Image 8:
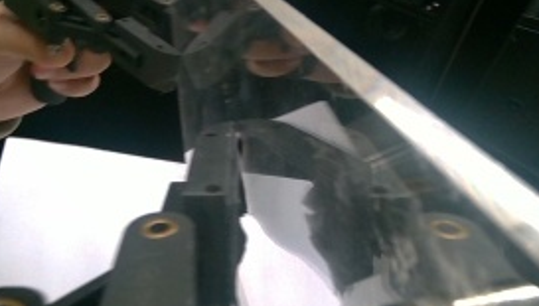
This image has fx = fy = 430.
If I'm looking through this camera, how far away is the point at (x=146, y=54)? About 210 mm.
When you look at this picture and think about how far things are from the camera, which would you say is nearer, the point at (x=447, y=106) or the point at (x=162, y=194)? The point at (x=162, y=194).
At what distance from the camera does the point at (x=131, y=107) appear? About 1252 mm.
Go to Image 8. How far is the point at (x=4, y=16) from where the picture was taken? About 259 mm.
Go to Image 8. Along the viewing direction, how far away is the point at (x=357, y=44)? About 1455 mm.
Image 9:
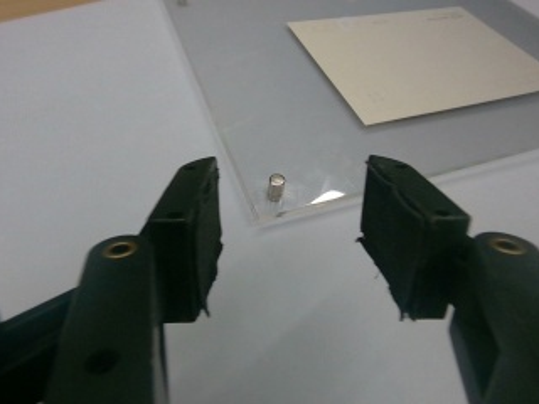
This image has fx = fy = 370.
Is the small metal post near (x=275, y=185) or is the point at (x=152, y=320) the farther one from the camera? The small metal post near (x=275, y=185).
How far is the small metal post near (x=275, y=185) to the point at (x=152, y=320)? About 138 mm.
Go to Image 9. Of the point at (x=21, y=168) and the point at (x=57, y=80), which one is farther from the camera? The point at (x=57, y=80).
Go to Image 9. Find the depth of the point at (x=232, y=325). About 149 mm.
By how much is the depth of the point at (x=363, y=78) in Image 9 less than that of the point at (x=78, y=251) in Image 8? 147 mm.
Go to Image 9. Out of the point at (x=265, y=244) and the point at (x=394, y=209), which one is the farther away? The point at (x=265, y=244).
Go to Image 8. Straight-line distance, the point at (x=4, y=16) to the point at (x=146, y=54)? About 122 mm.
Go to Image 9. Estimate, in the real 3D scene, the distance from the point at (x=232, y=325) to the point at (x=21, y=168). About 138 mm.
